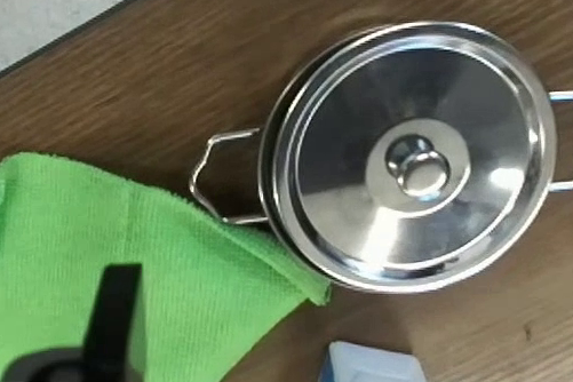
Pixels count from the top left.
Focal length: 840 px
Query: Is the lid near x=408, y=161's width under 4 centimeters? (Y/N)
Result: N.
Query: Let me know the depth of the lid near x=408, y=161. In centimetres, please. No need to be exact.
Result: It's 29 centimeters away.
